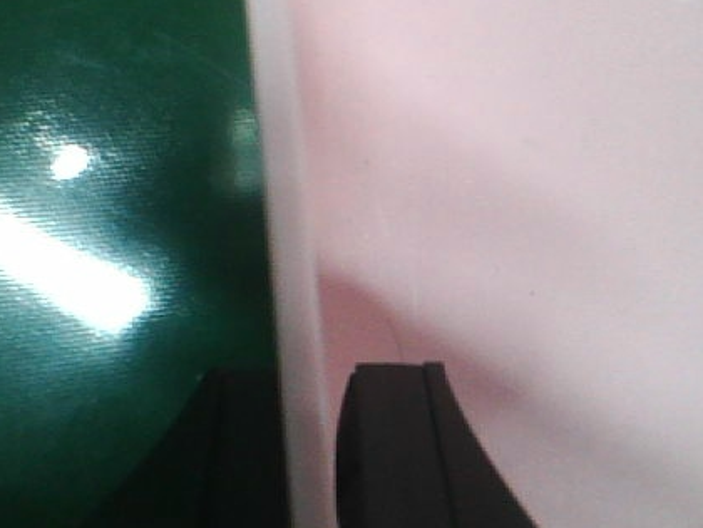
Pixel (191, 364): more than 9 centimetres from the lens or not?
yes

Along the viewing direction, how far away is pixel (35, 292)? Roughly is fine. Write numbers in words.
twenty-one centimetres

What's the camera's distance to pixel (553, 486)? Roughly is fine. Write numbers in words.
twenty centimetres

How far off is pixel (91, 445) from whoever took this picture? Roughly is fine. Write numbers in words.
twenty-one centimetres

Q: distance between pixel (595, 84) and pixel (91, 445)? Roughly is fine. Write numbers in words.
fifteen centimetres

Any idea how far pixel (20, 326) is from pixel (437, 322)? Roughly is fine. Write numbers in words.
ten centimetres

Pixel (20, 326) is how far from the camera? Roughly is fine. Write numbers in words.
twenty-one centimetres

